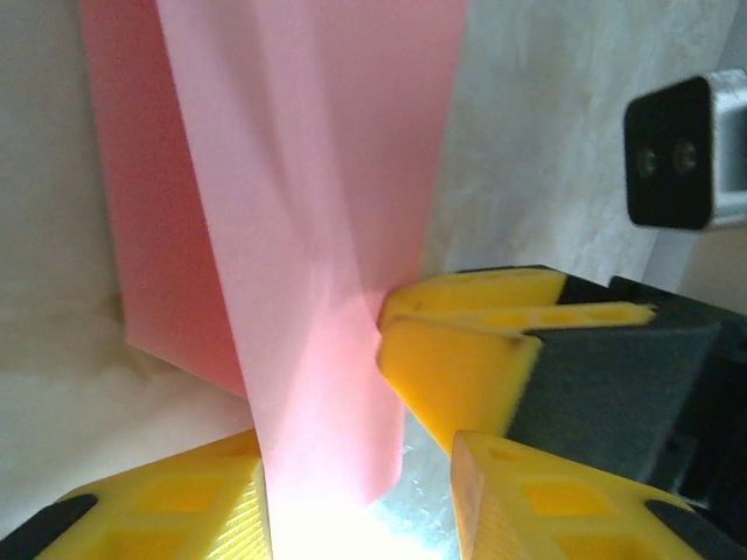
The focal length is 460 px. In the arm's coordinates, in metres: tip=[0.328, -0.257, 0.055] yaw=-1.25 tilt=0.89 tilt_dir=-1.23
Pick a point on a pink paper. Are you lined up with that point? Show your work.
Pink paper: pixel (315, 99)
Where the gripper would land, going straight down: (258, 382)
Offset right in the image ≈ 0.024 m
Offset up in the image ≈ 0.065 m
Image right, in the arm's axes = (cos(yaw), sin(yaw)) = (cos(-1.25), sin(-1.25)) = (0.315, -0.949)
Image up, in the arm's axes = (-sin(yaw), cos(yaw)) = (0.949, 0.315)
Move = offset right * image right + offset up * image up = 0.024 * (0.315, -0.949) + 0.065 * (0.949, 0.315) = (0.069, -0.002) m
Goal = tip + move = (0.328, -0.257) + (0.069, -0.002) = (0.397, -0.259) m
Length of the move = sqrt(0.069^2 + (-0.002)^2) = 0.069 m
Lined up (within 0.02 m)? 0.069 >= 0.02, so no
